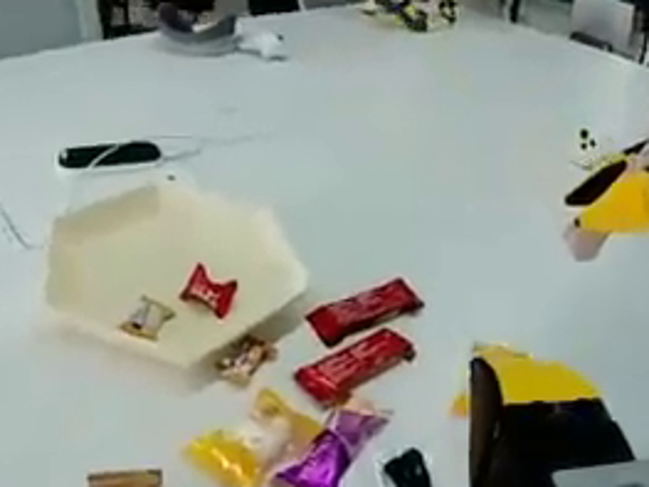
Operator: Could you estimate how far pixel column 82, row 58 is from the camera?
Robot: 88.4 cm.
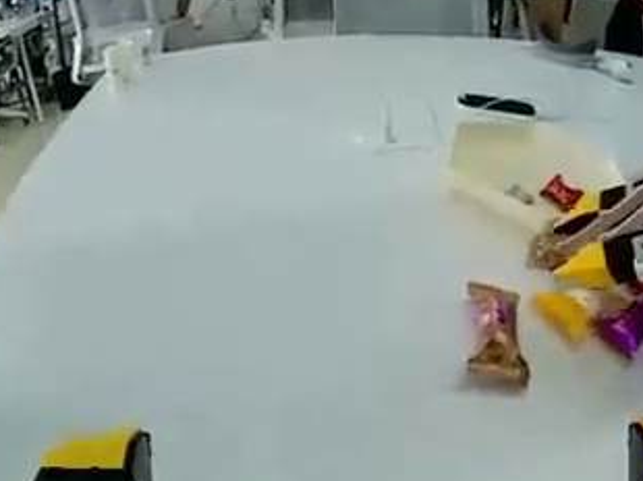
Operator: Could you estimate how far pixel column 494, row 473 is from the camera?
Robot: 20.6 cm.
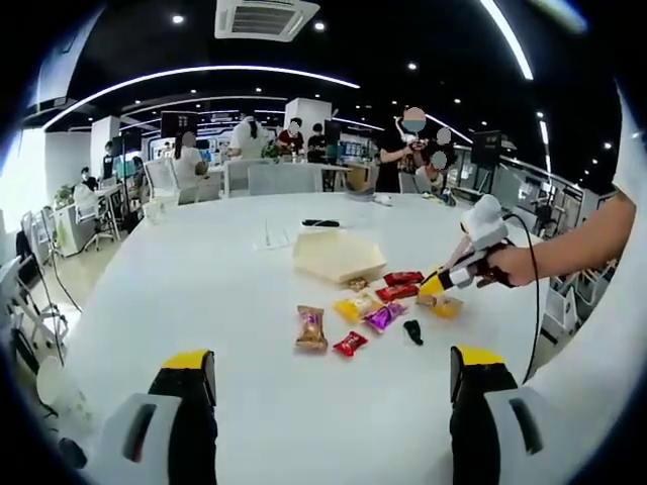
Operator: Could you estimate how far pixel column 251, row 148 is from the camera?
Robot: 204.9 cm.
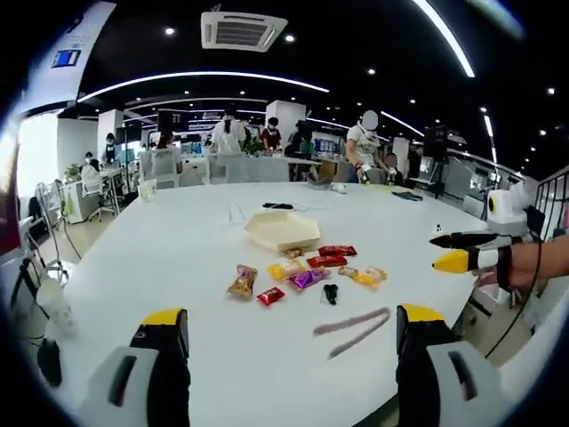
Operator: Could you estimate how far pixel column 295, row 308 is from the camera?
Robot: 28.8 cm.
